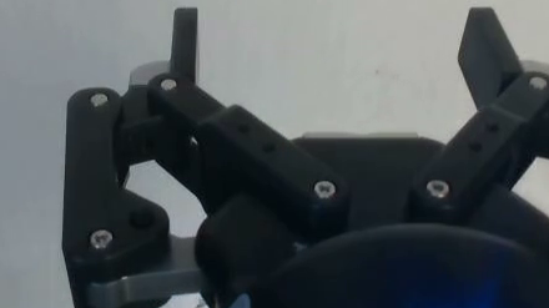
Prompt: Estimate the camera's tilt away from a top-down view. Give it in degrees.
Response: 42 deg.

